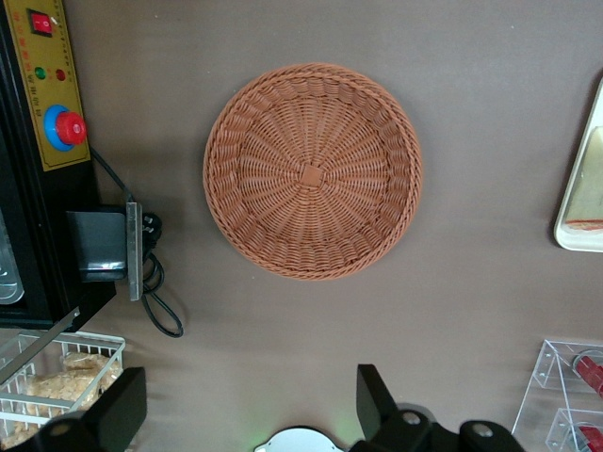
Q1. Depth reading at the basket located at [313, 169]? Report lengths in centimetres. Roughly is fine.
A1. ~53 cm

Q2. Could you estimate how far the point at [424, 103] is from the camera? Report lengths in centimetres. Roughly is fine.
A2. ~50 cm

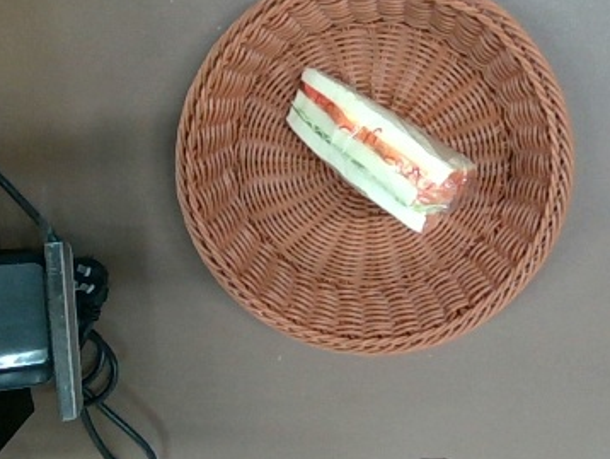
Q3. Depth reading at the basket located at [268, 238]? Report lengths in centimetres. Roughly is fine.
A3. ~56 cm

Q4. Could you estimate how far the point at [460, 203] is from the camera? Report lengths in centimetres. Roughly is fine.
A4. ~53 cm

